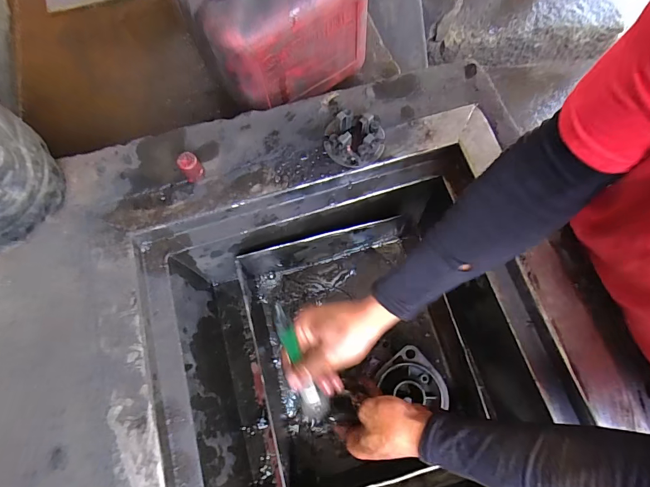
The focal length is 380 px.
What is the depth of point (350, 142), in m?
0.47
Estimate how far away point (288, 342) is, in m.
0.43
